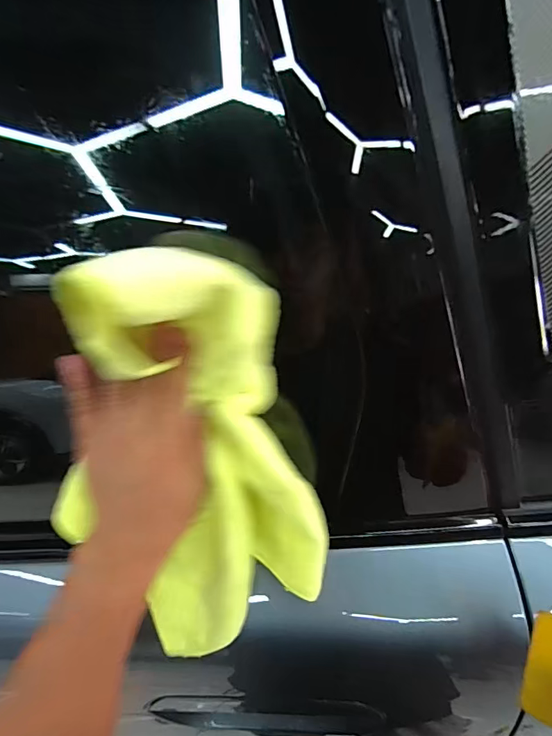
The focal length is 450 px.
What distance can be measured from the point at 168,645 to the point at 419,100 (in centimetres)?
42.9

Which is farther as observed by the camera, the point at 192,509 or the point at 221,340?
the point at 192,509

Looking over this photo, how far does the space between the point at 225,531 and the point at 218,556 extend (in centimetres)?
2.5

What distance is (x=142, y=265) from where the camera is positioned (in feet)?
0.747

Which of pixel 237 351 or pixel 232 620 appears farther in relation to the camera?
pixel 232 620

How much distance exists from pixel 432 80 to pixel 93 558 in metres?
0.354

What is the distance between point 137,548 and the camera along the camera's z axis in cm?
29.9

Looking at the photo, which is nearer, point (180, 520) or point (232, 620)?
point (180, 520)

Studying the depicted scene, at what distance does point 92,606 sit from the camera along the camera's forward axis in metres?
0.290

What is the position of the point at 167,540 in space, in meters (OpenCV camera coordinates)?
(-0.081, 0.130, 0.308)

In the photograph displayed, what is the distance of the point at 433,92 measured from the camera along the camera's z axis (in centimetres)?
28.2

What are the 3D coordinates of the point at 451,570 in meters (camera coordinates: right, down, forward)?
(0.354, 0.419, 0.828)

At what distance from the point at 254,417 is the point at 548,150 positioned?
230 mm

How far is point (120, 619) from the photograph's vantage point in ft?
0.955

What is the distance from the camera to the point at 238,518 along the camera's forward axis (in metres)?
0.333

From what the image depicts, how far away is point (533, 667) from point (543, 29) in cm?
38.3

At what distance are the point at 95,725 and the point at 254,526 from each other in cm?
18.0

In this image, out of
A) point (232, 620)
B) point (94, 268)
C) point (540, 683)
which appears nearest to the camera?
point (94, 268)

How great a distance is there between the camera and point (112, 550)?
0.296 m

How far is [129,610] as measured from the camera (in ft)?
0.961

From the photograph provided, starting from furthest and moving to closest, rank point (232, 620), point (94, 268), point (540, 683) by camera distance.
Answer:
point (232, 620)
point (540, 683)
point (94, 268)

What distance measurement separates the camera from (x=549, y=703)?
26.8cm

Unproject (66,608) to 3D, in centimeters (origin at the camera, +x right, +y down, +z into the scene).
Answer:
(-14.9, 17.1, 28.7)
